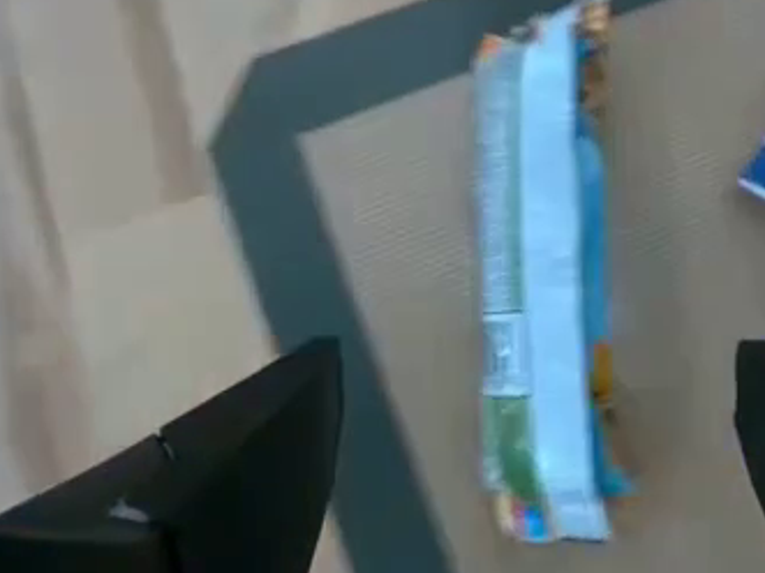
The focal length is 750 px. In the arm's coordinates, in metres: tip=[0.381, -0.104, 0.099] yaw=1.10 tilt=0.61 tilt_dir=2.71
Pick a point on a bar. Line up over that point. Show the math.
Bar: pixel (539, 269)
Spot straight below the gripper: (524, 394)
Offset right in the image ≈ 0.004 m
Offset up in the image ≈ 0.029 m
Image right, in the arm's axes = (cos(yaw), sin(yaw)) = (cos(1.10), sin(1.10)) = (0.454, 0.891)
Image up, in the arm's axes = (-sin(yaw), cos(yaw)) = (-0.891, 0.454)
Move = offset right × image right + offset up × image up = 0.004 × (0.454, 0.891) + 0.029 × (-0.891, 0.454) = (-0.024, 0.017) m
Target = tip + move = (0.381, -0.104) + (-0.024, 0.017) = (0.357, -0.087) m
Length of the move = √((-0.024)² + 0.017²) = 0.029 m
Lined up before moving (within 0.02 m)? 0.029 ≥ 0.02, so no
